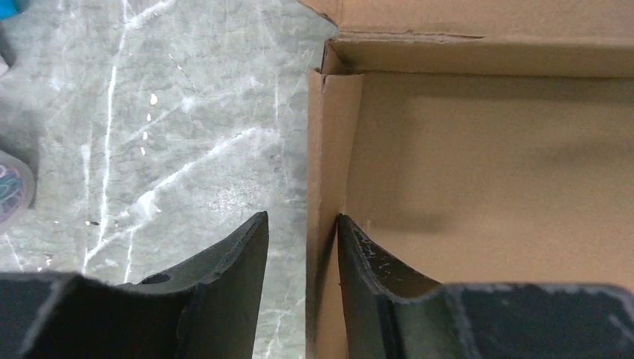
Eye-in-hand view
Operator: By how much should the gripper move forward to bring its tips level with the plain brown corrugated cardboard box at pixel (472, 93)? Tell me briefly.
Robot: Something like 3.7 centimeters.
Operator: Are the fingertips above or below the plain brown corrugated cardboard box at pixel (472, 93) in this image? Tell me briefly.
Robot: The fingertips appear below the plain brown corrugated cardboard box at pixel (472, 93) in the image.
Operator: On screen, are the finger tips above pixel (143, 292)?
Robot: Yes.
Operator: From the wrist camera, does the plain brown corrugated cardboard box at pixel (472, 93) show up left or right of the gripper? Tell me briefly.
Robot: Going by the photo, right.
